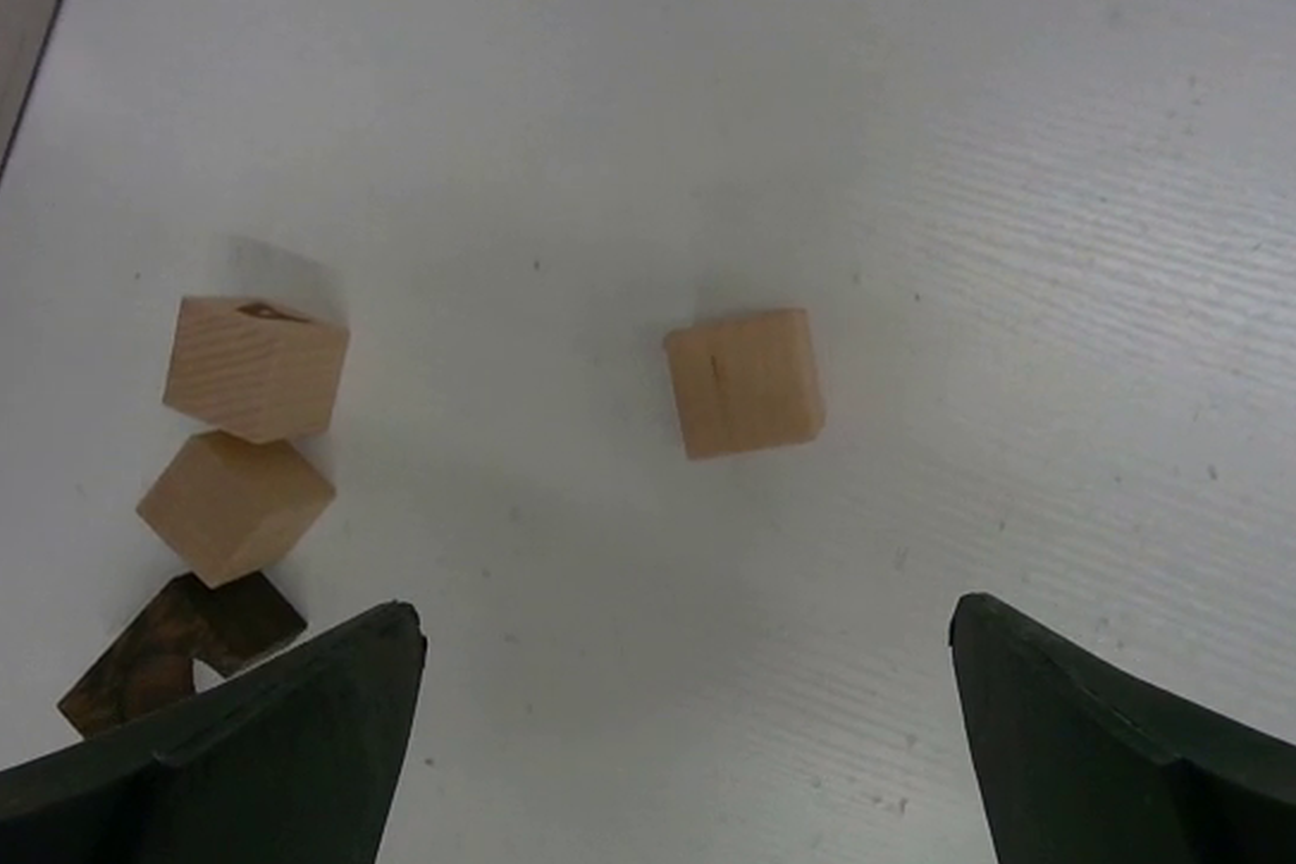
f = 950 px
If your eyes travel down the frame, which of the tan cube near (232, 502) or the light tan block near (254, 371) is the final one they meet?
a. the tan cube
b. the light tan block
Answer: a
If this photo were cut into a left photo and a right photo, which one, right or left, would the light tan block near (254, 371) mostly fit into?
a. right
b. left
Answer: b
